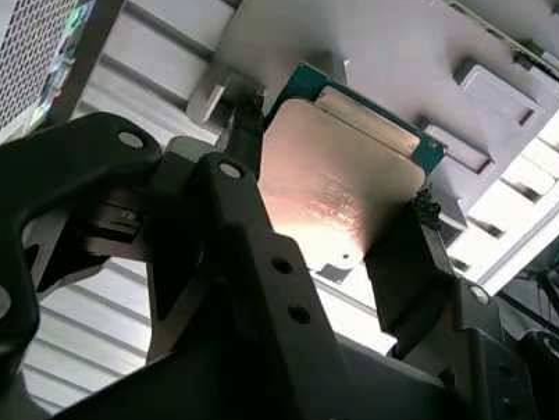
1. I'd like the distance from the camera to the spot at <310, 315>. In cm, please.
Approx. 7.9 cm
2. What is the distance between the camera and the spot at <92, 116> (cm)?
Approx. 10.7 cm
3. depth of the spot at <397, 53>
In cm, please.
Approx. 35.6 cm
4. Estimate, in the real 3D scene, the distance from the spot at <459, 198> to the spot at <77, 362>. In cm, please.
Approx. 38.1 cm
5. Quick one: depth of the spot at <309, 17> (cm)?
Approx. 34.8 cm
6. Kindly provide the distance between the spot at <309, 17> and the spot at <527, 50>. In cm, please.
Approx. 13.5 cm
7. Is the spot at <77, 362> nearer the camera than the spot at <459, 198> is?
No
8. Say how far the spot at <397, 53> is from the spot at <92, 116>. In cm, please.
Approx. 28.6 cm
